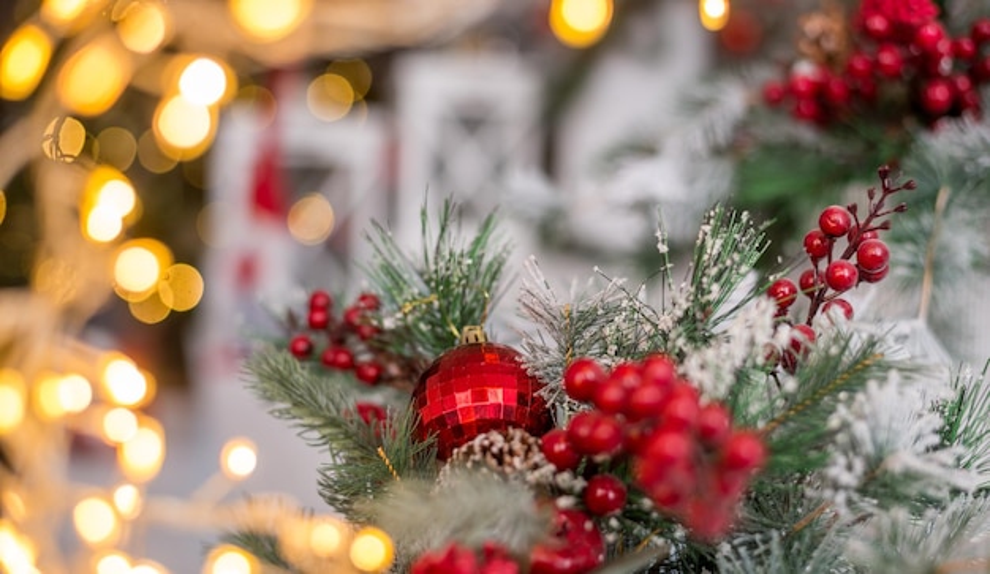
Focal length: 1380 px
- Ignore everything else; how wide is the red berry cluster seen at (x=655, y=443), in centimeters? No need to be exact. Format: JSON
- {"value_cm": 8}
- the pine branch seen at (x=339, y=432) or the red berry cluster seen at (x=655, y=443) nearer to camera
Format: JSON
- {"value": "red berry cluster"}
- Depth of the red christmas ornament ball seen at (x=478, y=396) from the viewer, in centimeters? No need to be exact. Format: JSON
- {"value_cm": 63}
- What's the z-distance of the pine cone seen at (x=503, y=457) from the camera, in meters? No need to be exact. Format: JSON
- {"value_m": 0.61}
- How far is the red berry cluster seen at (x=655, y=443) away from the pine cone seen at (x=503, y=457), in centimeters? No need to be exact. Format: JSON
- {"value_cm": 12}
